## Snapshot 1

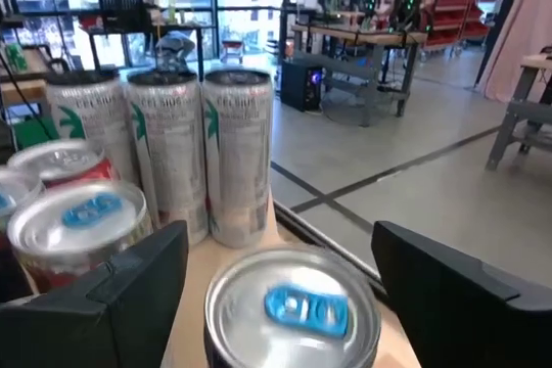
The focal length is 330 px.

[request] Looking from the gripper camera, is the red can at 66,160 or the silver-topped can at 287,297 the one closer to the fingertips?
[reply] silver-topped can
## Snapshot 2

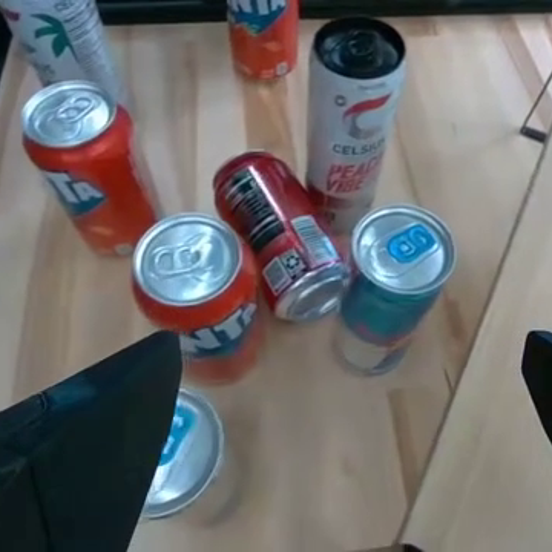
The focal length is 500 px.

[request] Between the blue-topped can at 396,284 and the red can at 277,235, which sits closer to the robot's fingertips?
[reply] blue-topped can
